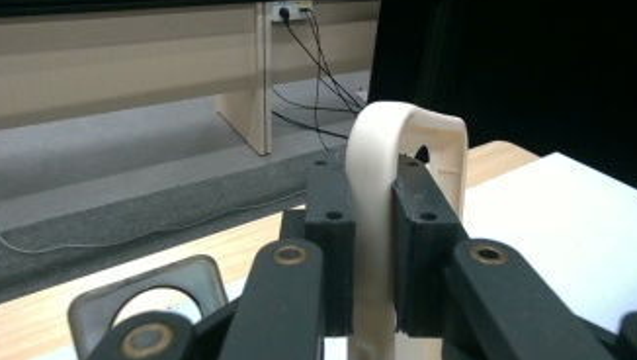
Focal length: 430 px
Operator: Is pixel (131, 141) further away from the camera than pixel (45, 251)? Return a boolean.
Robot: true
Operator: Need the farther of pixel (40, 57) and pixel (292, 73) from the camera.
Robot: pixel (292, 73)
Operator: What's the camera's distance to pixel (362, 38)? (Unit: meters)
Robot: approx. 1.80 m
Operator: Tell me how far into the scene pixel (55, 114) sits, measured from the camera. (Unit: meters)
Robot: approx. 1.42 m
Operator: Measure how far pixel (362, 38) and pixel (55, 114) are from each other. (Unit: meters)
Robot: approx. 1.20 m
Operator: Pixel (376, 44) is how far from the camera? (Unit: meters)
Robot: approx. 1.48 m
